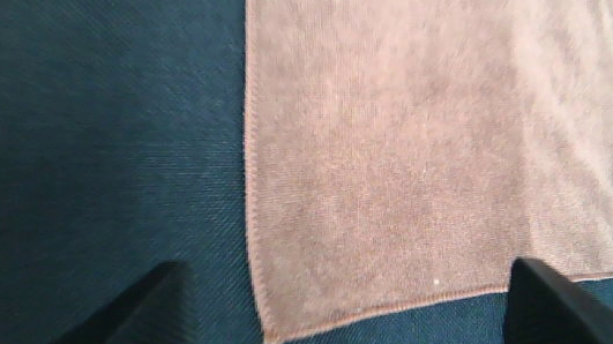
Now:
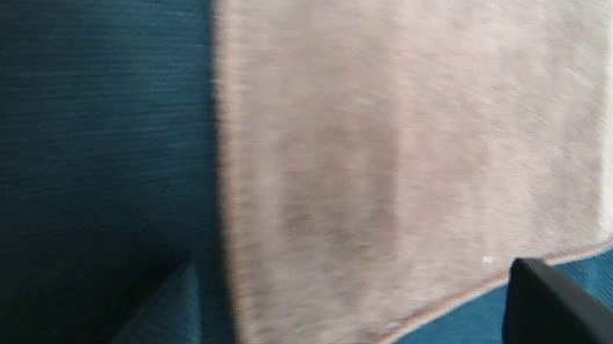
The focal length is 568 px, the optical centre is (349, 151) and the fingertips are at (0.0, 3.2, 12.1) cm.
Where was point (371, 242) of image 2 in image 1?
[342, 254]
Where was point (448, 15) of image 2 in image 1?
[389, 118]
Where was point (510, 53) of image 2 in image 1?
[440, 142]
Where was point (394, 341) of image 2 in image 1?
[359, 320]
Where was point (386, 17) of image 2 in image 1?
[343, 119]
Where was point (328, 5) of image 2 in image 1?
[305, 112]
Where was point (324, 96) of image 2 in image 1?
[306, 162]
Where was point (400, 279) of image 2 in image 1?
[364, 283]
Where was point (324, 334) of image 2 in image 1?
[308, 303]
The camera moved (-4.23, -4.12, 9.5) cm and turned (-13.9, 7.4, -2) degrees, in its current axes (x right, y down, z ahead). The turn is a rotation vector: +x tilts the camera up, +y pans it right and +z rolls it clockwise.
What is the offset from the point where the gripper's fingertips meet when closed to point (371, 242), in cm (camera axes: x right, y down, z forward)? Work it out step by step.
Match in image 1: (342, 254)
Lens distortion: small
Corrected for the turn = (342, 254) rotated by (13.9, -7.4, 2) degrees = (267, 114)
Parallax in y = 114 − 242 = -128 px
Pixels from centre = 114 − 151 = -37 px
Depth = (focal length × move down − pixels from centre × move ahead) ÷ parallax = (568 × (-4.12) − (-37) × 9.5) ÷ (-128) = (-2340.16 − (-351.5)) ÷ (-128) = -1988.66 ÷ (-128) = 15.5 cm
Right of the camera = (x − centre x) × depth ÷ focal length = (371 − 349) × 15.5 ÷ 568 = 0.6 cm
Down from the camera = (y − centre y) × depth ÷ focal length = (242 − 151) × 15.5 ÷ 568 = 2.5 cm
Offset = (right, down, depth) − fingertips = (0.6, 2.5, 15.5) − (0.0, 3.2, 12.1) = (0.6, -0.7, 3.4) cm
Between the fingers? no
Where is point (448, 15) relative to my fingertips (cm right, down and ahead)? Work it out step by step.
Match in image 1: (389, 118)
Lens distortion: small
Corrected for the turn = (389, 118) rotated by (13.9, -7.4, 2) degrees = (319, -25)
Parallax in x = 319 − 448 = -129 px
Pixels from centre = 319 − 349 = -30 px
Depth = (focal length × move right − pixels from centre × move ahead) ÷ parallax = (568 × (-4.23) − (-30) × 9.5) ÷ (-129) = (-2402.64 − (-285)) ÷ (-129) = -2117.64 ÷ (-129) = 16.4 cm
Right of the camera = (x − centre x) × depth ÷ focal length = (448 − 349) × 16.4 ÷ 568 = 2.9 cm
Down from the camera = (y − centre y) × depth ÷ focal length = (15 − 151) × 16.4 ÷ 568 = -3.9 cm
Offset = (right, down, depth) − fingertips = (2.9, -3.9, 16.4) − (0.0, 3.2, 12.1) = (2.9, -7.1, 4.3) cm
Between the fingers? no
